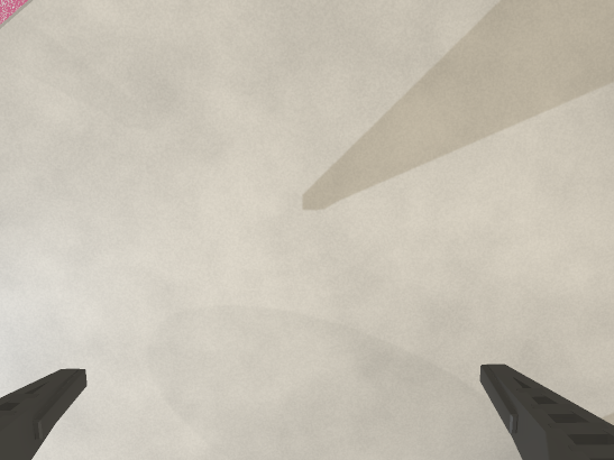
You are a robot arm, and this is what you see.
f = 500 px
The Euclidean distance from the gripper fingertips to the surface at <108, 224> is 9 centimeters.
Distance from the fingertips to the surface at <109, 275>: 8 centimeters.
